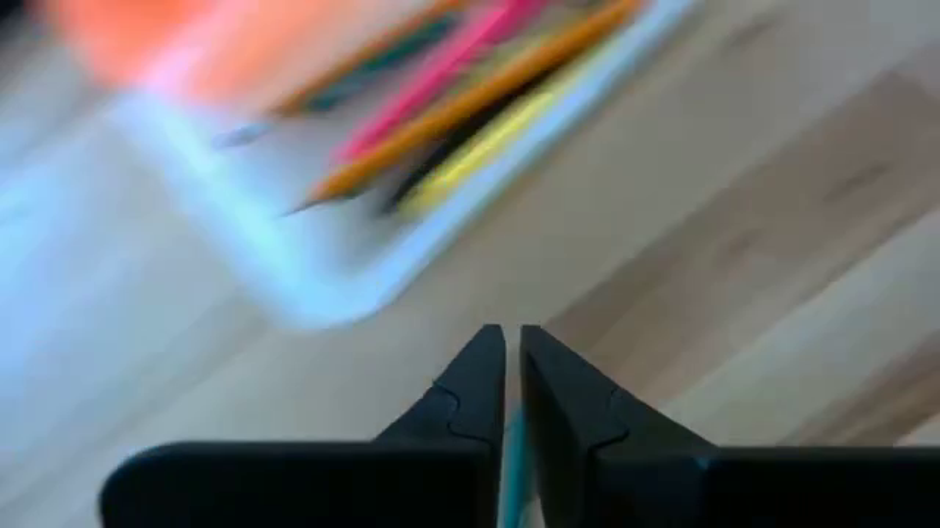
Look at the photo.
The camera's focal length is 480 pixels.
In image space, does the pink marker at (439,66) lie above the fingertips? Yes.
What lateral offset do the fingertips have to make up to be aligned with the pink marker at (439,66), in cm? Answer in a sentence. The arm's lateral step to align the jaws with the pink marker at (439,66) is 2.4 cm left.
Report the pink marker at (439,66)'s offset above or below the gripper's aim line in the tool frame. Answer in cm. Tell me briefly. Move 6.7 cm up.
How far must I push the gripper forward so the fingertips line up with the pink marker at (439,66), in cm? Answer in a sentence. Along the tool axis, the pink marker at (439,66) sits beyond the tool tip by 11.0 cm.
